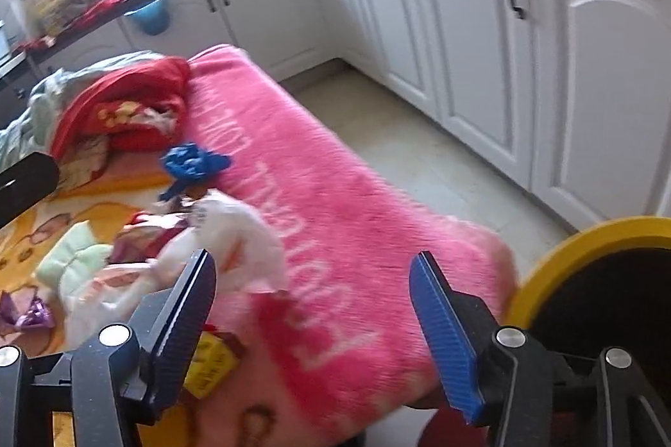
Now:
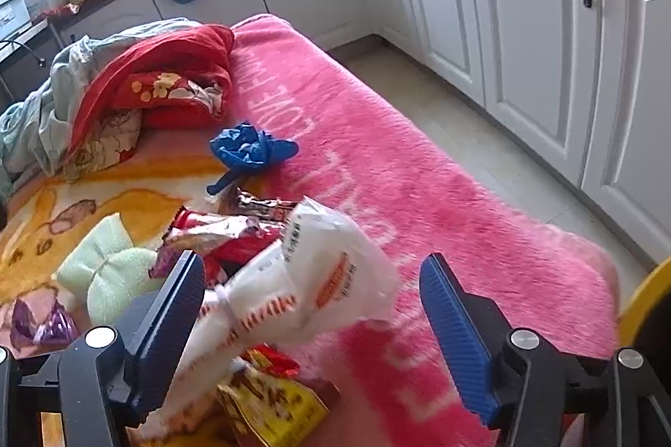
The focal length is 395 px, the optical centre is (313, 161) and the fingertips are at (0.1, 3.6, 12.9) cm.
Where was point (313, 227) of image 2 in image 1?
[216, 211]
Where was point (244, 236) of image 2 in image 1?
[177, 227]
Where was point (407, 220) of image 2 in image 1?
[314, 214]
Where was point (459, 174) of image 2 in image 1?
[363, 174]
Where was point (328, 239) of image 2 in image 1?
[227, 220]
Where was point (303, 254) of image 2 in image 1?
[208, 233]
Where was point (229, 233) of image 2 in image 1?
[165, 225]
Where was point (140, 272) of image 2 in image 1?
[100, 261]
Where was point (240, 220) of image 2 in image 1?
[175, 215]
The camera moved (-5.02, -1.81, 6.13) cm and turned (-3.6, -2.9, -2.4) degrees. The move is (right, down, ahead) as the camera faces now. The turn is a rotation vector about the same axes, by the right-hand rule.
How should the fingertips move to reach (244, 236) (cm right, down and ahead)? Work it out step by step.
Match in image 1: (177, 227)
Lens distortion: too large to triangulate
Depth ≈ 24.8 cm
Right of the camera ≈ -4.4 cm
Down from the camera ≈ 4.9 cm
From the fingertips = (right, down, depth) - fingertips = (-4.4, 4.9, 24.8) - (0.1, 3.6, 12.9) = (-4.5, 1.3, 11.9) cm
Would closing now pinch that exact spot? no
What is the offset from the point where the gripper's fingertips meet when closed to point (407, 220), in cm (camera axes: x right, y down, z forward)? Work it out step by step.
Match in image 1: (314, 214)
Lens distortion: small
Without the rotation = (314, 214) rotated by (3.6, 2.9, 2.4) degrees = (332, 189)
Shift in x = 332 - 407 = -75 px
Pixels from centre = 332 - 313 = 19 px
Depth = (focal length · move right - pixels from centre · move ahead) / shift = (395 · (-5.02) - 19 · 6.13) / (-75) = (-1982.9 - 116.47) / (-75) = -2099.37 / (-75) = 28.0 cm
Right of the camera ≈ 6.8 cm
Down from the camera ≈ 4.3 cm
From the fingertips = (right, down, depth) - fingertips = (6.8, 4.3, 28.0) - (0.1, 3.6, 12.9) = (6.7, 0.7, 15.1) cm
Would closing now pinch that exact spot? no
